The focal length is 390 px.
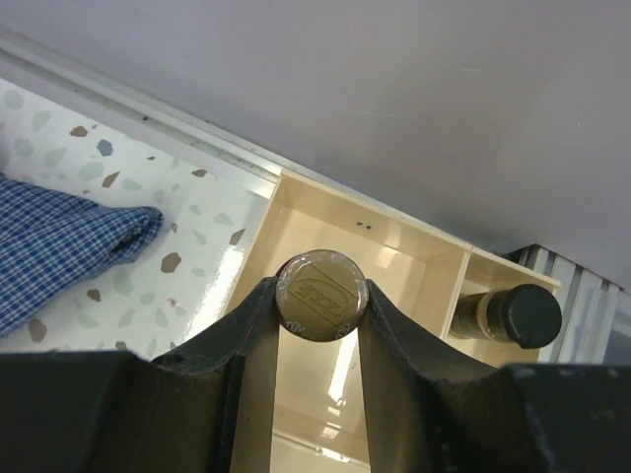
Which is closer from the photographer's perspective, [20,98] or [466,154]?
[466,154]

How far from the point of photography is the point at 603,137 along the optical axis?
207 mm

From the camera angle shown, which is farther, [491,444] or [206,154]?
[206,154]

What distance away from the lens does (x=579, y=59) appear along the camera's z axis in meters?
0.171

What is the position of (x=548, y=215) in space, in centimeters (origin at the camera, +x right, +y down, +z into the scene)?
(17.8, -2.2, 30.4)

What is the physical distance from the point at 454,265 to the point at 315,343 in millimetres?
129

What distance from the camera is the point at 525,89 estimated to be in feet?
0.651

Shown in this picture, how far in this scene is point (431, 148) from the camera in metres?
0.284

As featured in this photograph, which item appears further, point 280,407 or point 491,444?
point 280,407

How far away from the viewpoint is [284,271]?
12.5 centimetres

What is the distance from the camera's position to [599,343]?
357mm

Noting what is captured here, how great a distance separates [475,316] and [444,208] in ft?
0.392

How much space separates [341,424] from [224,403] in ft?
0.920

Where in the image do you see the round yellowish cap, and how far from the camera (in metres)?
(317, 290), 0.122 metres

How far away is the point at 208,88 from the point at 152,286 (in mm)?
175

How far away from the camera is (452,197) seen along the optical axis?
0.340 meters

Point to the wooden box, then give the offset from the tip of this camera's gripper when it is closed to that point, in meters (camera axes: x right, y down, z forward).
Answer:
(399, 241), offset (0.065, -0.018, 0.174)

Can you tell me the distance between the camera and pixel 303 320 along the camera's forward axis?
0.122 metres

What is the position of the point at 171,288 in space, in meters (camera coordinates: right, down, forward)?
(-0.127, 0.038, 0.323)
